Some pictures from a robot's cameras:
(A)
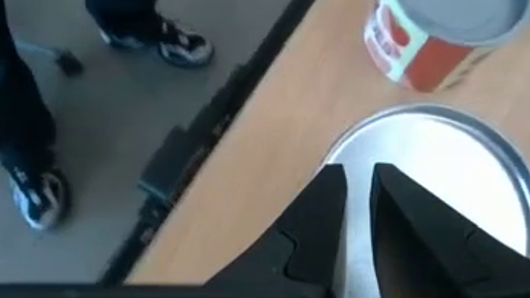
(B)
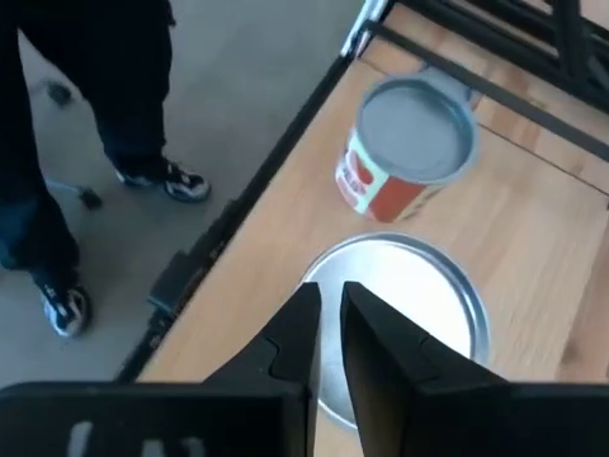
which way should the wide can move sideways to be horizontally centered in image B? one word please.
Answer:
left
